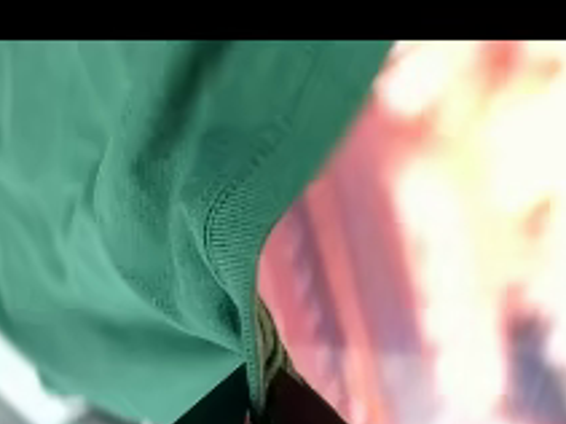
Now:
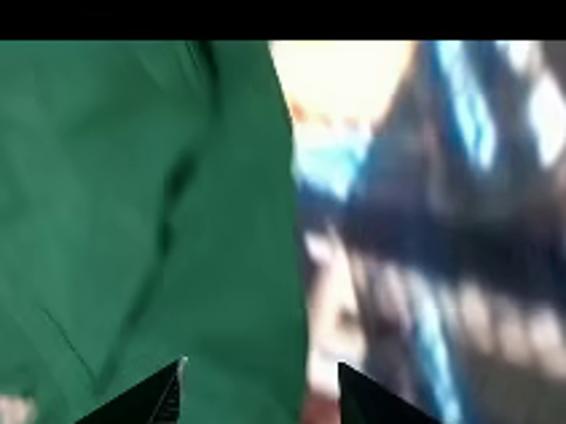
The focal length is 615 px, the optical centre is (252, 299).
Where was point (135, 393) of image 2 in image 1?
on the gripper
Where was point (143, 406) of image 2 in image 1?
on the gripper
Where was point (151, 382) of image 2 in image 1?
on the gripper
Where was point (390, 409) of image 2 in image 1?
on the gripper
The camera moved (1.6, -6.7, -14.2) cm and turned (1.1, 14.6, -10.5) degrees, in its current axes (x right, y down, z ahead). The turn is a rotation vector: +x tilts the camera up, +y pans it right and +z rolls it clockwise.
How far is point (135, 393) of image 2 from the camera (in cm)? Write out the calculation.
In image 1: it moves with the camera, so can't triangulate
Estimated depth: about 16.9 cm
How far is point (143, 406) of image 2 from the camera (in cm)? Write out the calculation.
In image 1: it moves with the camera, so can't triangulate
Estimated depth: about 15.9 cm
